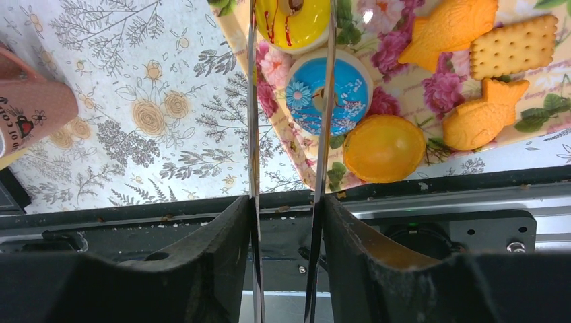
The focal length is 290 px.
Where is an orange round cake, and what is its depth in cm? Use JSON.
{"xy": [384, 148], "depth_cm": 22.6}
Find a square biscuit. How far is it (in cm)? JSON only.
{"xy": [516, 45], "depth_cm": 19.2}
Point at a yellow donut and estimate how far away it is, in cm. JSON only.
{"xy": [293, 20], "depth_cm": 19.2}
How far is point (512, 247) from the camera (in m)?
0.266
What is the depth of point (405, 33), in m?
0.212
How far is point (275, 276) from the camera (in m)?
0.377
